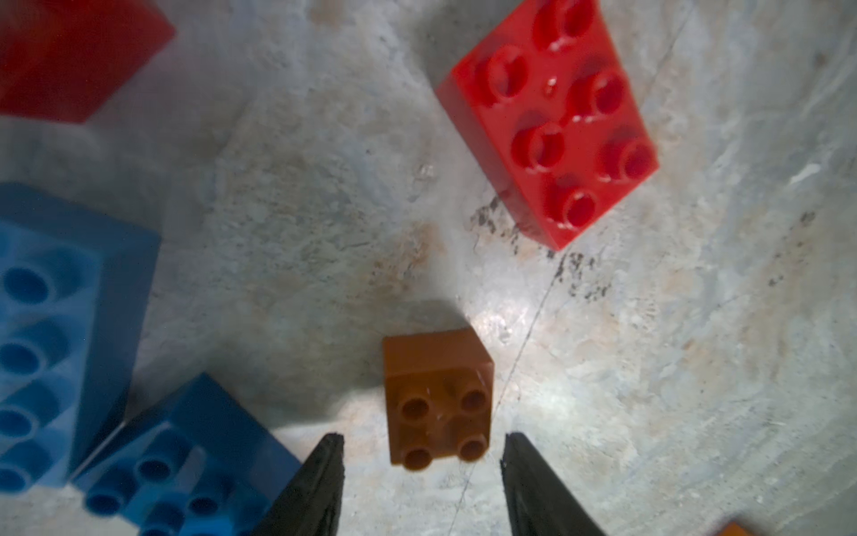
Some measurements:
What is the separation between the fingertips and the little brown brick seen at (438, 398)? 2.0 centimetres
